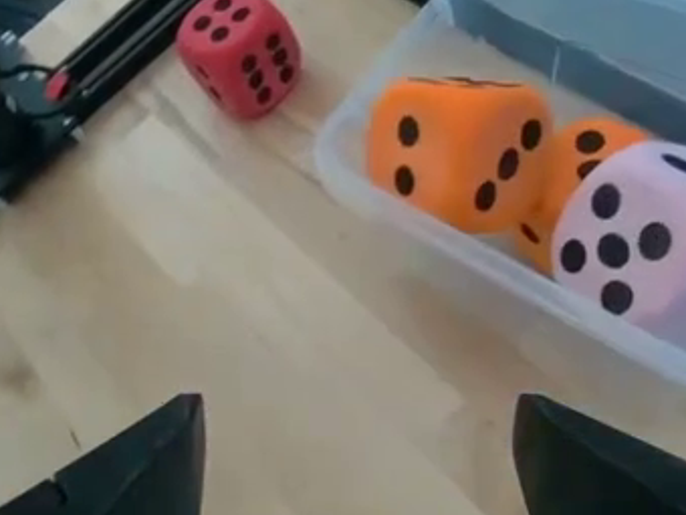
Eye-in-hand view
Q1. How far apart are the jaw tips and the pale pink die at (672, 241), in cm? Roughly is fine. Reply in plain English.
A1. Measured from the fingertips, the pale pink die at (672, 241) is 24 centimeters away.

